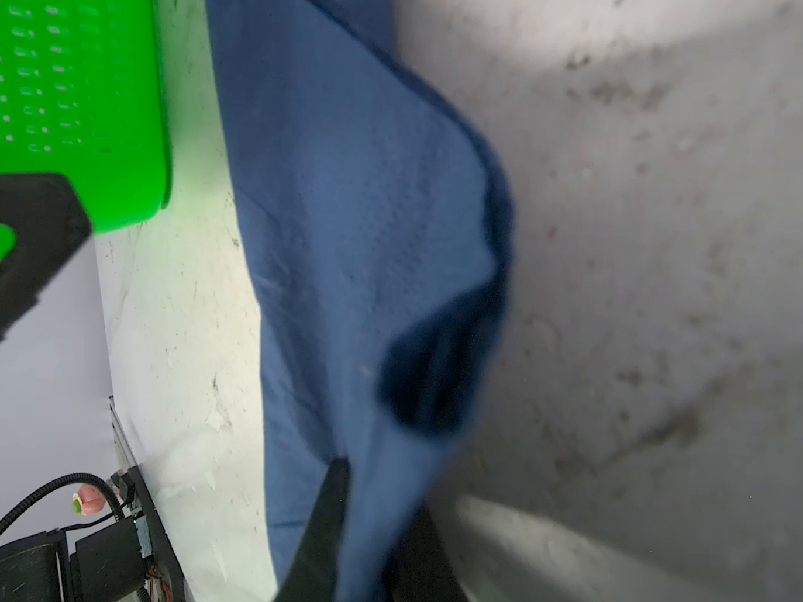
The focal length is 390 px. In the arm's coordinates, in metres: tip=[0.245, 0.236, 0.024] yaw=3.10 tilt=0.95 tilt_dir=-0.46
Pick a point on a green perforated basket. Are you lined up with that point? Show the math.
Green perforated basket: pixel (0, 10)
Going straight down, the gripper lands at: (390, 459)
Error right in the picture ≈ -0.158 m
Error up in the picture ≈ 0.134 m
Picture right, in the arm's axes = (cos(yaw), sin(yaw)) = (cos(3.10), sin(3.10)) = (-0.999, 0.042)
Picture up, in the arm's axes = (-sin(yaw), cos(yaw)) = (-0.042, -0.999)
Move = error right · picture right + error up · picture up = -0.158 · (-0.999, 0.042) + 0.134 · (-0.042, -0.999) = (0.152, -0.141) m
New position = tip + move = (0.245, 0.236) + (0.152, -0.141) = (0.397, 0.095) m
Length of the move = √(0.152² + (-0.141)²) = 0.207 m
Lined up (within 0.02 m)? 0.207 ≥ 0.02, so no
